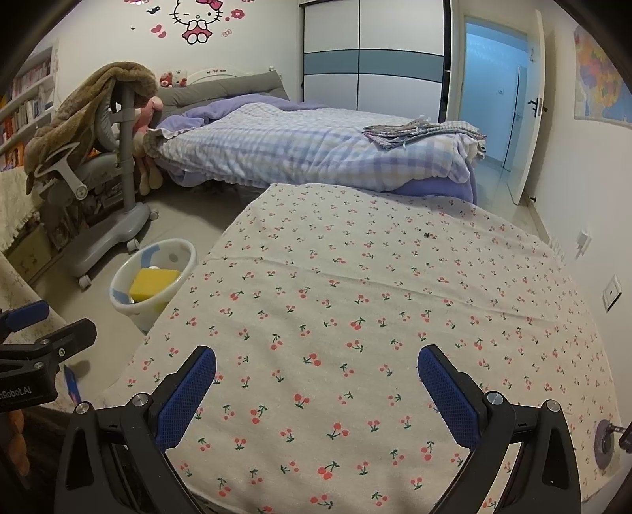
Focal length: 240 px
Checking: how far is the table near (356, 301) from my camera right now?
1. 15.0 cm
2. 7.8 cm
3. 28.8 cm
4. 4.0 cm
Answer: 3.
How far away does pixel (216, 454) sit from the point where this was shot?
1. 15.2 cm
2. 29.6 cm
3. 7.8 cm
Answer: 1.
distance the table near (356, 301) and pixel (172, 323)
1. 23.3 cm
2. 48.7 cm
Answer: 1.
